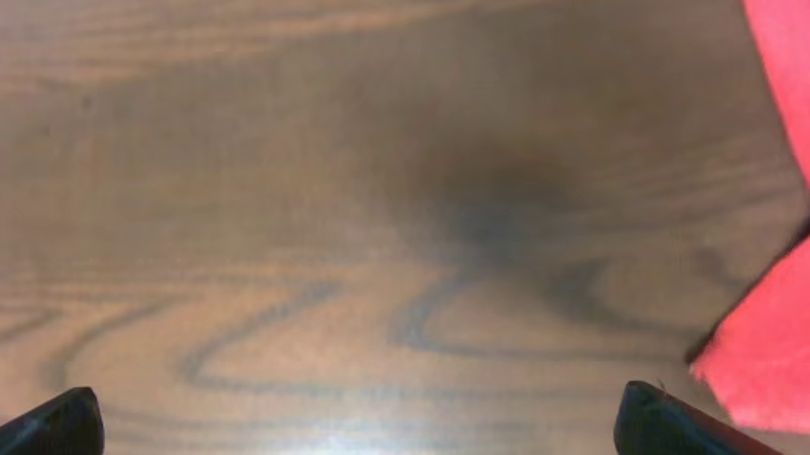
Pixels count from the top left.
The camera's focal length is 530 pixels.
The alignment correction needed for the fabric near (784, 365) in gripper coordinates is 21.3cm to the right and 9.4cm down.
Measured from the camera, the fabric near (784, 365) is 25.7cm away.
